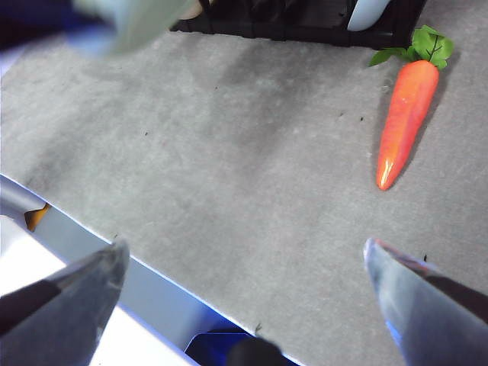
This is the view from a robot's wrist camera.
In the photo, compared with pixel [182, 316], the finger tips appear higher.
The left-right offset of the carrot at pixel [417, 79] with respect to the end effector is 0.17 m right.
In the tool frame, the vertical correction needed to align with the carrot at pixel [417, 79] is 0.04 m up.
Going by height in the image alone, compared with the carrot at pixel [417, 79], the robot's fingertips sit lower.
